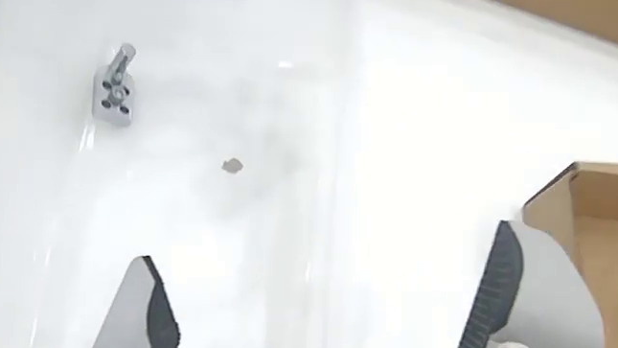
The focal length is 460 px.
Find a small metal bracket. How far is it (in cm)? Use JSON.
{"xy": [113, 93], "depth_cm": 31.4}
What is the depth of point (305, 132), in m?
0.326
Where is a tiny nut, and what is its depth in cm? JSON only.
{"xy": [231, 168], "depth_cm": 31.5}
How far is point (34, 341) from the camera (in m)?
0.273
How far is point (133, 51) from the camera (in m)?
0.317
